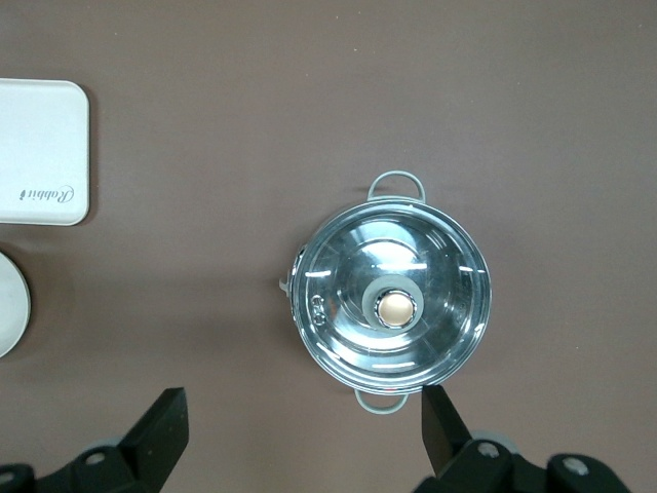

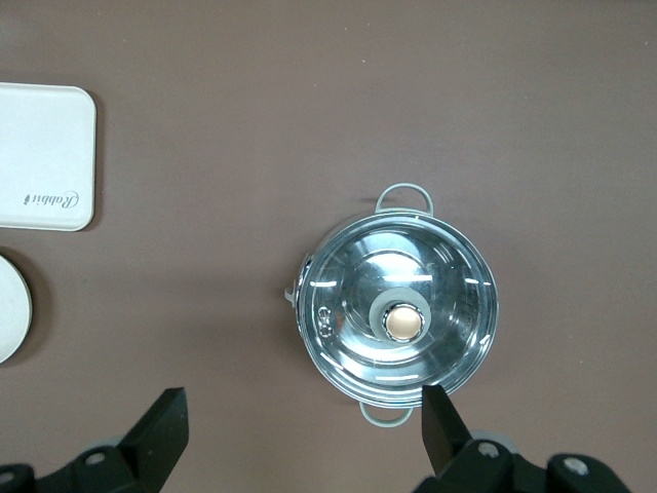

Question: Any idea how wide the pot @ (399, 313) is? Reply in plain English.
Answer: About 24.0 centimetres across.

